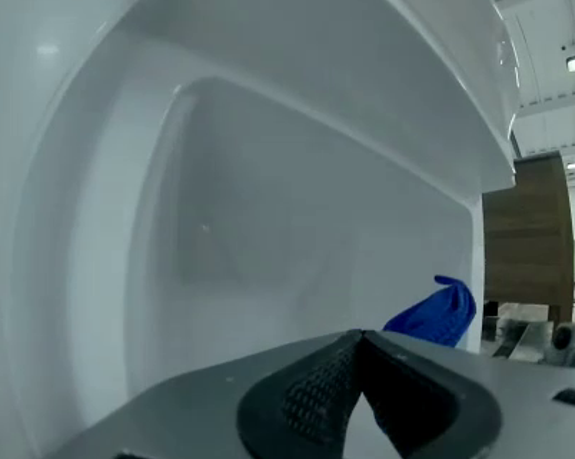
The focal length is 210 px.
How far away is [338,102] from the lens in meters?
0.087

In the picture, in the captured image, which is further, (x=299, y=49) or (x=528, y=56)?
(x=528, y=56)

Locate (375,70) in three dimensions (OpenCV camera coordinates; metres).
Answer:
(0.033, -0.068, 0.073)

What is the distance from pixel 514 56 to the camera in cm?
6.0

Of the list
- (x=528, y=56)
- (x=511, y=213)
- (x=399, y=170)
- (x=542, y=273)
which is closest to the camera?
(x=399, y=170)

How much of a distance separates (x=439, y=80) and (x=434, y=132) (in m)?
0.034

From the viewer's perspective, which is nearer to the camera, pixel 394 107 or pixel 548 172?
pixel 394 107

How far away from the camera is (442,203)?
0.475 ft

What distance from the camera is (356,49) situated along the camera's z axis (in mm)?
66

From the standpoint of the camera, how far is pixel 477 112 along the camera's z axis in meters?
0.080

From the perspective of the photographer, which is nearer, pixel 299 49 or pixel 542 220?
pixel 299 49

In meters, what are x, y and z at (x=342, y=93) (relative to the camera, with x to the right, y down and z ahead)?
(0.021, -0.060, 0.083)

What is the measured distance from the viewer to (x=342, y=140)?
3.97 inches

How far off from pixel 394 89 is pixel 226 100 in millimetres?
72

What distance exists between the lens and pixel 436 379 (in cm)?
5.0

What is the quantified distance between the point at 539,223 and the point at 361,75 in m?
0.891

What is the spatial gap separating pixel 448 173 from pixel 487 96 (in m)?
0.062

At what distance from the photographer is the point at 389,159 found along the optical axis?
0.113m

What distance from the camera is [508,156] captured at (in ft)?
0.355

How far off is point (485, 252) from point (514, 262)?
0.118 metres

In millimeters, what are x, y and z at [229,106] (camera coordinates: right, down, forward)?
(-24, -47, 79)

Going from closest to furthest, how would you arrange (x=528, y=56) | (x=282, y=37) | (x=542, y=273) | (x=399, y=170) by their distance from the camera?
(x=282, y=37), (x=399, y=170), (x=542, y=273), (x=528, y=56)

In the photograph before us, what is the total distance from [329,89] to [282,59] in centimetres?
2.3
